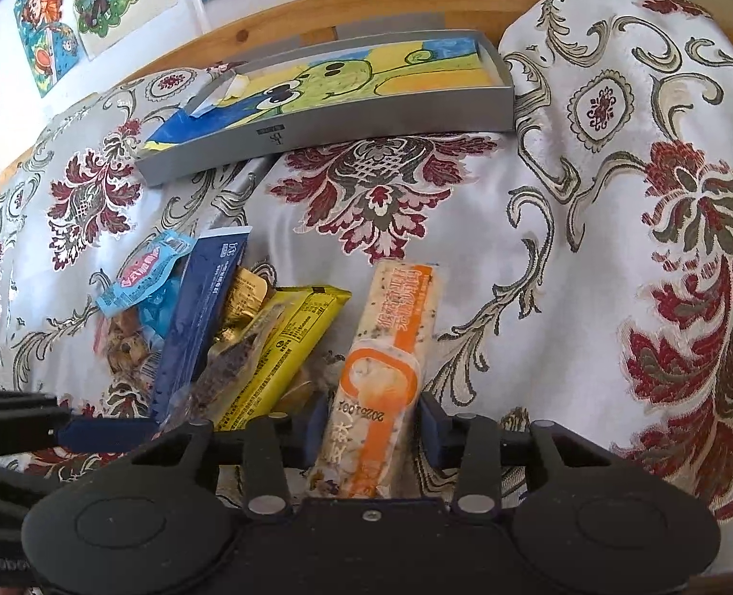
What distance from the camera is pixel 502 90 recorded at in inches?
7.91

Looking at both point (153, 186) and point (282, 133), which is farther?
point (153, 186)

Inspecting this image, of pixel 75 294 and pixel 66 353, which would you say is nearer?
pixel 66 353

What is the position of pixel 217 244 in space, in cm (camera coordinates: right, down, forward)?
(-10.0, -3.6, 22.4)

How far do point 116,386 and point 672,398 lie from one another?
344 mm

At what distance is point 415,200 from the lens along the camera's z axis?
21.0 cm

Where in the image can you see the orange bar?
(388, 369)

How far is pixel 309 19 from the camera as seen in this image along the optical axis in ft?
1.193

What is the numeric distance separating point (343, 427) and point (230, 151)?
0.250 meters

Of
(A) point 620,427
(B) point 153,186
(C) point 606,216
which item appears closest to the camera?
(A) point 620,427

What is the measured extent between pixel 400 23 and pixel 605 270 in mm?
407

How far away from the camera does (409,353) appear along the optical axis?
139 millimetres

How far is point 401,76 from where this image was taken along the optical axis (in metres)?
0.331

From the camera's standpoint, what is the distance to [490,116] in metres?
0.218

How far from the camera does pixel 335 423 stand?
127 millimetres

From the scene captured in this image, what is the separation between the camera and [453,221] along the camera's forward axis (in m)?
0.200

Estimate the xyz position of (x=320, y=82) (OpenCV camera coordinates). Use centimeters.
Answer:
(-5.5, -25.6, 36.6)

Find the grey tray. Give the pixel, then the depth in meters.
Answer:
(349,122), 0.240 meters

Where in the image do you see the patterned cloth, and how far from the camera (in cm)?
[584,234], 16.9 cm

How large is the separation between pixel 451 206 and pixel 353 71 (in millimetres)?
280
